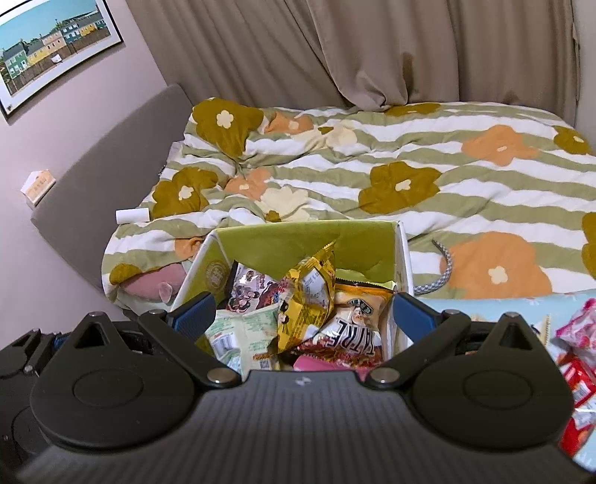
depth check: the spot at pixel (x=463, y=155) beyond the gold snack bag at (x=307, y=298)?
yep
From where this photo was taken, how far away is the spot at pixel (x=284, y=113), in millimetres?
1168 mm
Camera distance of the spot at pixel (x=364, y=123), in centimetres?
98.6 cm
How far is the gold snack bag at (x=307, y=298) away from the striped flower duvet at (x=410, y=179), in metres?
0.617 m
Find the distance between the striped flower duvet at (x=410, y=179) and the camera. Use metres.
0.749 m
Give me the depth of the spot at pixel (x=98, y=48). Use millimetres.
844 mm
